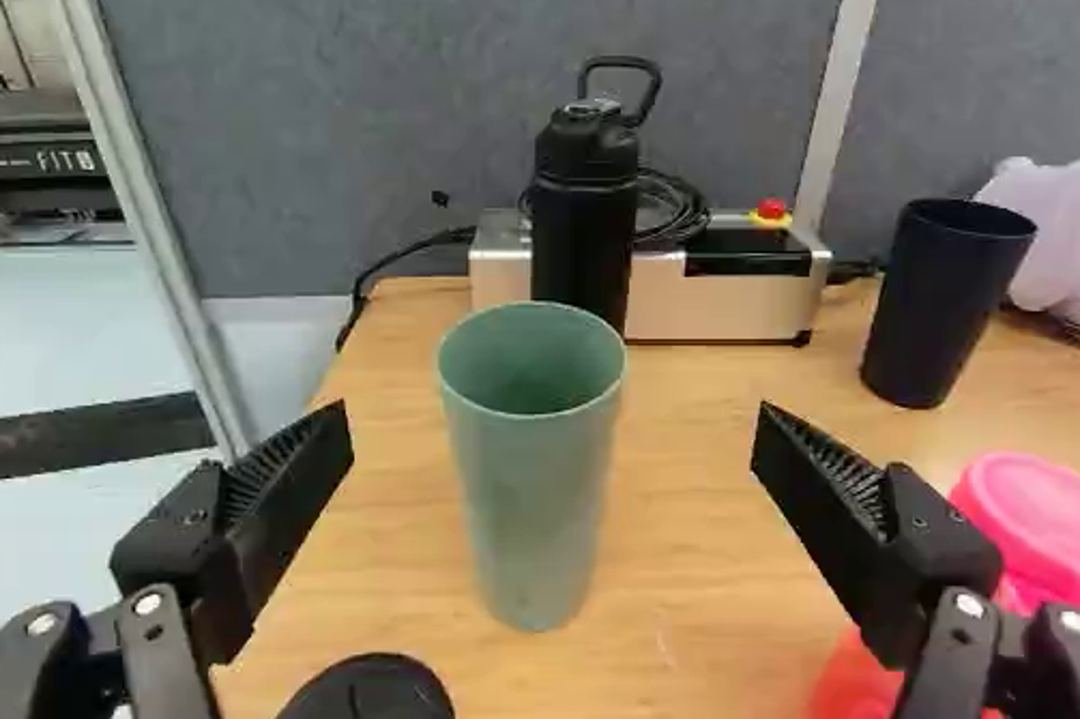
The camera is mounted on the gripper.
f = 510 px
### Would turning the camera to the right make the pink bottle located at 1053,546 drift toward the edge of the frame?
No.

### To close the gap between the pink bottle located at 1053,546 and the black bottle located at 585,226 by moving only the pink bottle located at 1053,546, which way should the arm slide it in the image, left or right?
Left.

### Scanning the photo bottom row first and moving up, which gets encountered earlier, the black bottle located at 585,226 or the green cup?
The green cup.

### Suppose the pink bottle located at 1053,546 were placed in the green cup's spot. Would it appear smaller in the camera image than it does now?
Yes.

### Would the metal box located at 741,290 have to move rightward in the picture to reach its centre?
No.

